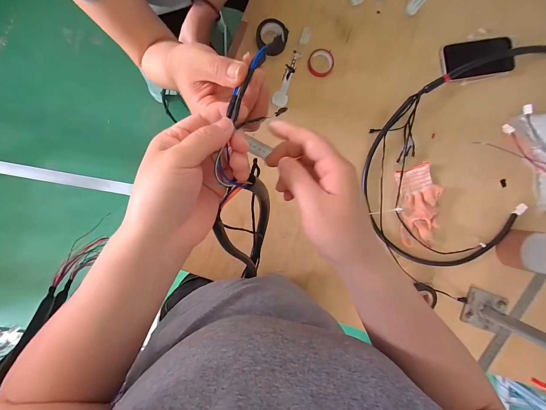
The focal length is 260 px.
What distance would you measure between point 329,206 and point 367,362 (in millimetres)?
125

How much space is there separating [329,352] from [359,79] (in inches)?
19.28

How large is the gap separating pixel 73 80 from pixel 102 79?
116 mm

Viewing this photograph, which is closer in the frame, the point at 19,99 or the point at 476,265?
the point at 476,265

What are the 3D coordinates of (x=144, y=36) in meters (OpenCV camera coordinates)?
(-0.201, -0.263, 0.401)

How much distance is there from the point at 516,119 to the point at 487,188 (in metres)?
0.149

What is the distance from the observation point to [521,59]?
0.499 metres

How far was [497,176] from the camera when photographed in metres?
0.535

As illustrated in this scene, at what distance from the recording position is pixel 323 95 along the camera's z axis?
0.509 meters

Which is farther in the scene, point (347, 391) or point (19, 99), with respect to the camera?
point (19, 99)

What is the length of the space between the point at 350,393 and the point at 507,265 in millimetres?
557

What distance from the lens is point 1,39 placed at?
1.021m

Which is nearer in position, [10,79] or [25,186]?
[10,79]

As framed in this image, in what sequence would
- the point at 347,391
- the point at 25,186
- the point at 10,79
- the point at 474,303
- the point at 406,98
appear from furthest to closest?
the point at 25,186, the point at 10,79, the point at 474,303, the point at 406,98, the point at 347,391

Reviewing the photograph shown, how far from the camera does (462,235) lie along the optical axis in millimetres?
536

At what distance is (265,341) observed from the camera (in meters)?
0.194

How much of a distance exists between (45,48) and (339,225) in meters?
1.489

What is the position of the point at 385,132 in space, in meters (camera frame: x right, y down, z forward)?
(0.219, -0.141, 0.498)

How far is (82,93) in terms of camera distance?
117.9cm

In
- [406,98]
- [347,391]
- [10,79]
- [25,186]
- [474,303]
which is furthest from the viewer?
[25,186]

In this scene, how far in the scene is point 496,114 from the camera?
1.721 ft

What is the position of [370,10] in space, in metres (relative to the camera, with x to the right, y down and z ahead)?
(0.187, -0.373, 0.490)

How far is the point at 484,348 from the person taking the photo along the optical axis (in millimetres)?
536
